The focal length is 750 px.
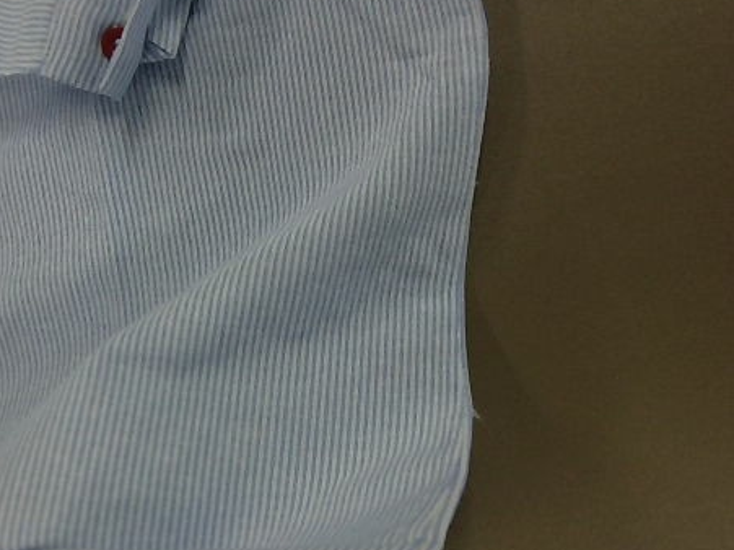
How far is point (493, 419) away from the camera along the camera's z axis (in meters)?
0.255

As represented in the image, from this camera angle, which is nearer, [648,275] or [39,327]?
[648,275]

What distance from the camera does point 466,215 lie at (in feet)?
0.820

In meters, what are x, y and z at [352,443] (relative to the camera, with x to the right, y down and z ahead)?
(-0.005, 0.055, 0.248)

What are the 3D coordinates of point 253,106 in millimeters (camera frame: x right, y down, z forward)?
(-39, -58, 256)

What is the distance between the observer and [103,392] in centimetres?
23.9

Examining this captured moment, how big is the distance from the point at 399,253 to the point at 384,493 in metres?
0.077

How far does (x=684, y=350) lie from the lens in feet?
0.802

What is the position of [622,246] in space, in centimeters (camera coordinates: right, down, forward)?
(8.2, -0.9, 24.6)

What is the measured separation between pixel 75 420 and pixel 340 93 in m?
0.137

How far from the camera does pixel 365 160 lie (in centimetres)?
24.8

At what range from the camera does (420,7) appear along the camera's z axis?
24.4 centimetres

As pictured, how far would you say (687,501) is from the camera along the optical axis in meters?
0.247

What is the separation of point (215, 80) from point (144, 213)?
5.4cm

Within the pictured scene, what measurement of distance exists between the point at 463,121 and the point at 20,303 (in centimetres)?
17.2

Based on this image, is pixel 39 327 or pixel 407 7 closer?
pixel 407 7

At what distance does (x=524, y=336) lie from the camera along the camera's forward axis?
0.827 feet

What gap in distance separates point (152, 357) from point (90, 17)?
0.121 meters

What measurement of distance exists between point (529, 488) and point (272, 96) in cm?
15.8

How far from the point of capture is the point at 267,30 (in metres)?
0.256

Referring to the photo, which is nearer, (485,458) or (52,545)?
(52,545)
